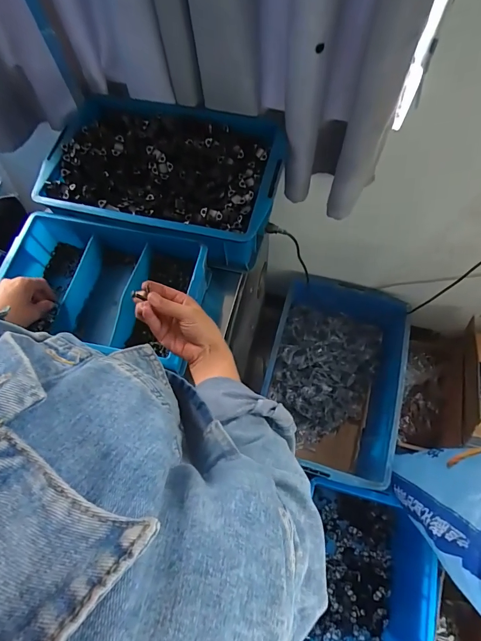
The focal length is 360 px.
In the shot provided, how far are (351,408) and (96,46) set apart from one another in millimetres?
1392

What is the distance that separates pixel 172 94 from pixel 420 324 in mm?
1307

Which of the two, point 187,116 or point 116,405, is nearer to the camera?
point 116,405

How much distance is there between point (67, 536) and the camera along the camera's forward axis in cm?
14.8

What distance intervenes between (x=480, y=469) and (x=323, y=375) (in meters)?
0.655

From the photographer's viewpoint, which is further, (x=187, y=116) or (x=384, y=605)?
(x=384, y=605)

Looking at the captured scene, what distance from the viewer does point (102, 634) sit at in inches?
4.83

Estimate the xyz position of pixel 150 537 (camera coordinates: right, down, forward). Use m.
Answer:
(-0.036, 0.086, 0.142)

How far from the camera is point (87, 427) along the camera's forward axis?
0.709ft

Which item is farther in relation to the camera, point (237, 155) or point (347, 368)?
point (347, 368)

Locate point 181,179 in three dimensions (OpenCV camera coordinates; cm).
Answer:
(-11.6, -27.9, 71.1)

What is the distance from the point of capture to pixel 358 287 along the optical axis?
130.8 centimetres

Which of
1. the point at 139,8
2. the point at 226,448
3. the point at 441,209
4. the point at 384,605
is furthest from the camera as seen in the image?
the point at 384,605

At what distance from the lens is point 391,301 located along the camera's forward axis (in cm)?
125.4

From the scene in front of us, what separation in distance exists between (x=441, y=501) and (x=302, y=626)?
0.814 m

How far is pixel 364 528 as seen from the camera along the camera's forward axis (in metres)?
1.334

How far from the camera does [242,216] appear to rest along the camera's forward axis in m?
0.657

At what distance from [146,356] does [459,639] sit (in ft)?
4.617

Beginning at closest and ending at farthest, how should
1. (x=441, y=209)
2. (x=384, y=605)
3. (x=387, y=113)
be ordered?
(x=387, y=113)
(x=441, y=209)
(x=384, y=605)

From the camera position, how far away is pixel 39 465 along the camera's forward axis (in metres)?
0.158

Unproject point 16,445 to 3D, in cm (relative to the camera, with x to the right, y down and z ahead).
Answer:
(-9.8, 5.5, 15.7)

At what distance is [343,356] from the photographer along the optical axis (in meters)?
1.463

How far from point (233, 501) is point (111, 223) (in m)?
0.555
